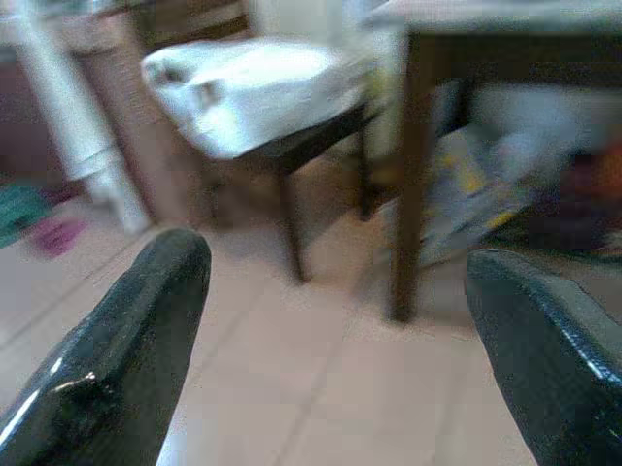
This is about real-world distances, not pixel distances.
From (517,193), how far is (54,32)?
47.84 inches

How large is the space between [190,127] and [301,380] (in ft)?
2.05

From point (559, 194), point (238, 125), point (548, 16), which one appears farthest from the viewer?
point (559, 194)

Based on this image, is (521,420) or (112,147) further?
(112,147)

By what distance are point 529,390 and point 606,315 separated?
0.78 inches

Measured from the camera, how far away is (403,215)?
0.76 m

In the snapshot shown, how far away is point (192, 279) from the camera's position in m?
0.09

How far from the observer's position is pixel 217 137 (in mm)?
867

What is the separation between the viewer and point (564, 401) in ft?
0.21

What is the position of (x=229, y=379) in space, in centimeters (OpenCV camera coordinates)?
(-19.7, 33.4, 90.6)

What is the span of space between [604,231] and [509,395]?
1.18 metres

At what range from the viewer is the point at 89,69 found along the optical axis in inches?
38.52

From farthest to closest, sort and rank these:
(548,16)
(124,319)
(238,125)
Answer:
1. (238,125)
2. (548,16)
3. (124,319)

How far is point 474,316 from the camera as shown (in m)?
0.10

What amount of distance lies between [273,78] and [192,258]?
0.82 m

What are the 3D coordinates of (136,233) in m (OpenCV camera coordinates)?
(-0.603, 0.000, 1.329)

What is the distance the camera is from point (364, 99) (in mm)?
1038

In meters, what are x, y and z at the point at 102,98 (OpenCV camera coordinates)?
(-0.559, -0.354, 1.031)

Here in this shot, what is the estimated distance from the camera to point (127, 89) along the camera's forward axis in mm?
975

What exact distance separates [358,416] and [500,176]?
2.223 ft

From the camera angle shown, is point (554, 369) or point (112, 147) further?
point (112, 147)

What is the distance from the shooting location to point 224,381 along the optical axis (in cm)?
90.4

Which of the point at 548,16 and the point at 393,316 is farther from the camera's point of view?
the point at 393,316
